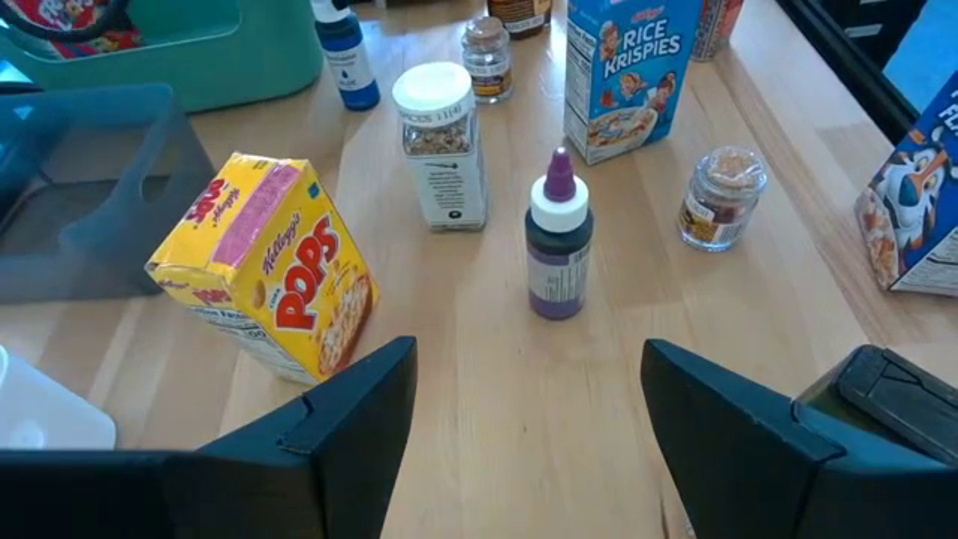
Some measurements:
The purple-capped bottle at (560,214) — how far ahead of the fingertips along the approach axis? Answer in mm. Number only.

128

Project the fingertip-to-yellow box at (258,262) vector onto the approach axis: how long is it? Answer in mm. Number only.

101

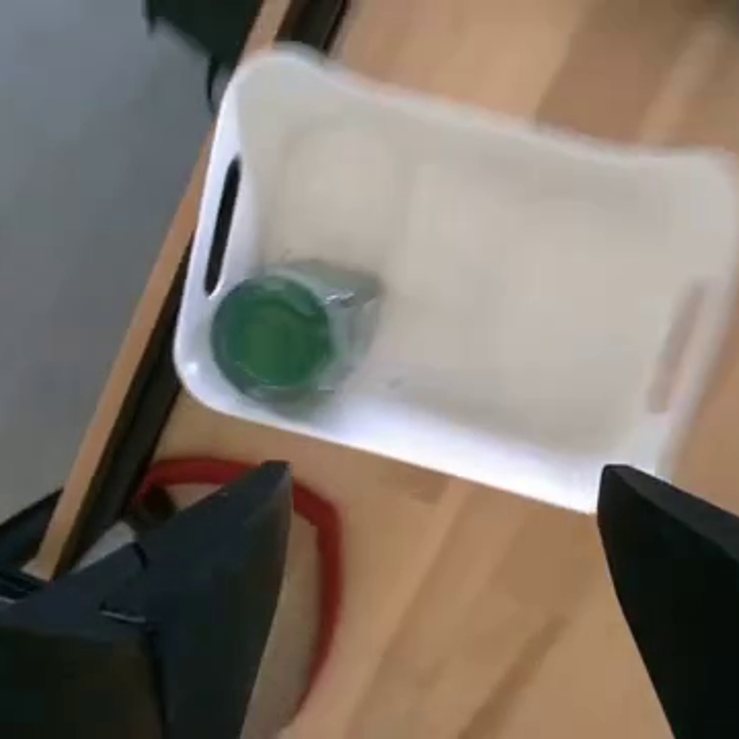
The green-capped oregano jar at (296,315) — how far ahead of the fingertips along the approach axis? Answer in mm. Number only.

141

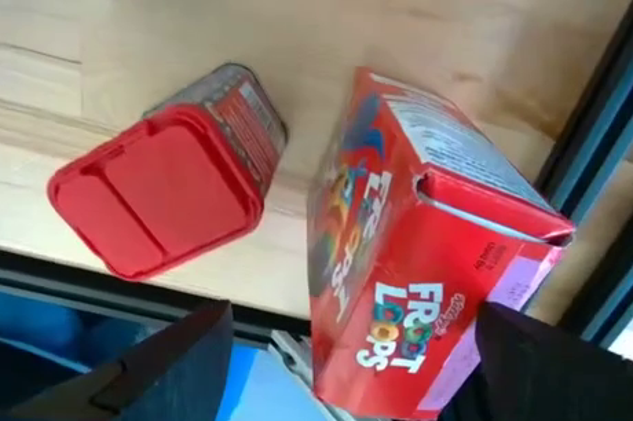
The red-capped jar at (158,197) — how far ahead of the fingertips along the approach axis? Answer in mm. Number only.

42

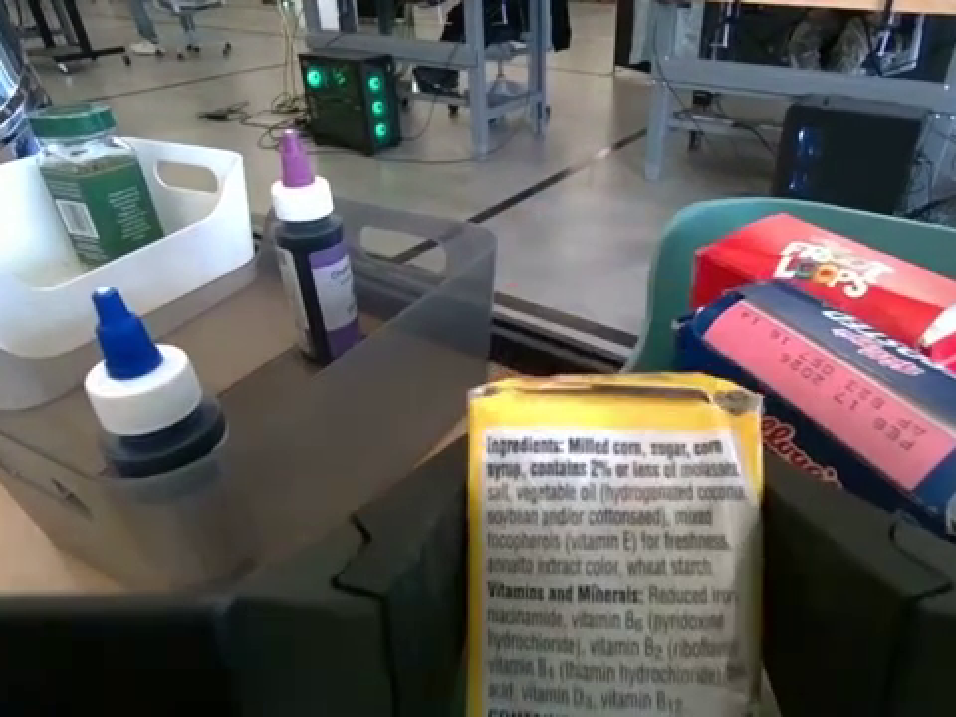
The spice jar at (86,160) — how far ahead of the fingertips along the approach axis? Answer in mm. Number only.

322

